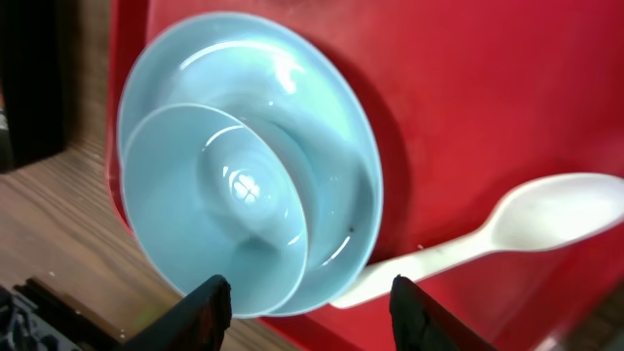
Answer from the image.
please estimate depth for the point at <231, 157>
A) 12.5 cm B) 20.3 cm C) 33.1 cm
B
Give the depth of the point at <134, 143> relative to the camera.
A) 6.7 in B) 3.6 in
A
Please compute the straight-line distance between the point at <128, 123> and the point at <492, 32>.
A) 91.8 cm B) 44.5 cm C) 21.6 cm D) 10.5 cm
C
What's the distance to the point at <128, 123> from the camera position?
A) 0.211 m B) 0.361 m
A
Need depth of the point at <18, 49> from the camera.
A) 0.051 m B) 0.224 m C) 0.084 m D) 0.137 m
B
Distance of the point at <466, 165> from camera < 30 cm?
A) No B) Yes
B
